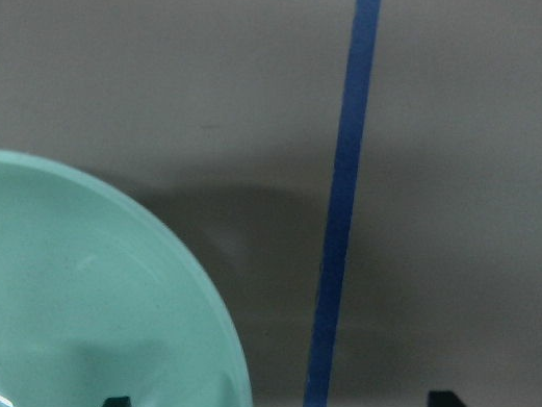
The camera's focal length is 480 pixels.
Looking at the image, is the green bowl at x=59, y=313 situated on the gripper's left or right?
left
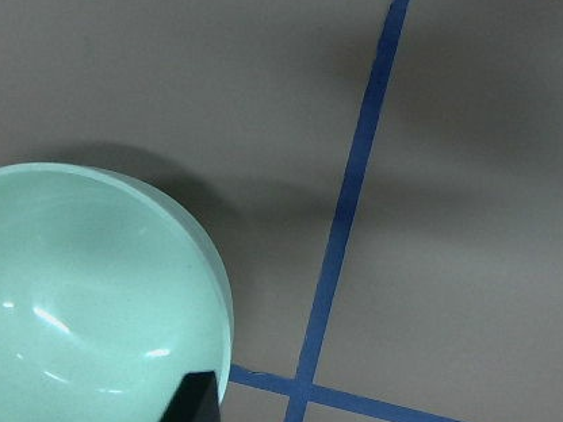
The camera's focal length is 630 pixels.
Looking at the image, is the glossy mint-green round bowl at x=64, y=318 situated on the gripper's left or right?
left
